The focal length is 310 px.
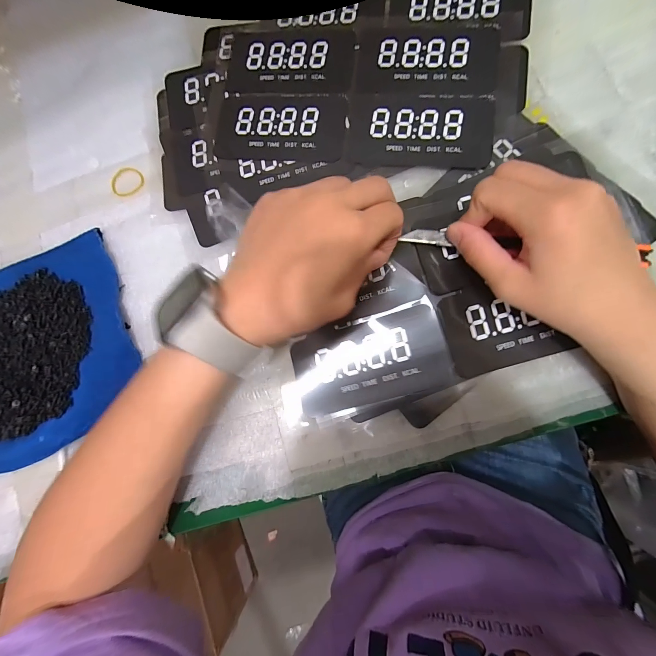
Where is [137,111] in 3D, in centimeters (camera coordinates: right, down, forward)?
(-17.3, -19.7, 27.8)

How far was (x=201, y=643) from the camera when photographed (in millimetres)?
221

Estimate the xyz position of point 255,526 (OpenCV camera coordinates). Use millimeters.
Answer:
(-235, 642, 991)

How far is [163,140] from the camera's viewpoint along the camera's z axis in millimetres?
272

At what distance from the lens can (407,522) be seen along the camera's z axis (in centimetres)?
34.0

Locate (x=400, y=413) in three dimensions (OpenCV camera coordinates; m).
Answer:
(0.053, 0.062, 0.222)

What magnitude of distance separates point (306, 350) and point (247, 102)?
221mm

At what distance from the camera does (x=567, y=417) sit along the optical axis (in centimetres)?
21.7

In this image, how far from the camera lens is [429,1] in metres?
0.26

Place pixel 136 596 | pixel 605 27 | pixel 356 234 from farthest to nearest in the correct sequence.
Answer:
pixel 605 27, pixel 136 596, pixel 356 234

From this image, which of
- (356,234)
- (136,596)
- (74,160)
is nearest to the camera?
(356,234)

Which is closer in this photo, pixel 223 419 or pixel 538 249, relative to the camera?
pixel 538 249

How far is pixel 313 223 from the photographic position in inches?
6.31

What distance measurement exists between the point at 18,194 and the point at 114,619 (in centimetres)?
35.5

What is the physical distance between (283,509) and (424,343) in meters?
1.00

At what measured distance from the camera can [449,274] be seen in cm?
22.8

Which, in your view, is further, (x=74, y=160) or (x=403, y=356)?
(x=74, y=160)

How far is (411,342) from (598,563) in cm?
32.1

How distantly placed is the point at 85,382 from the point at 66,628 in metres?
0.16

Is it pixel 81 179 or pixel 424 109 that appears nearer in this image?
pixel 424 109

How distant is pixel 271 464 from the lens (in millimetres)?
232

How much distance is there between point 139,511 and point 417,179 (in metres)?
0.30

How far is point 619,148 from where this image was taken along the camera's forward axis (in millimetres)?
224
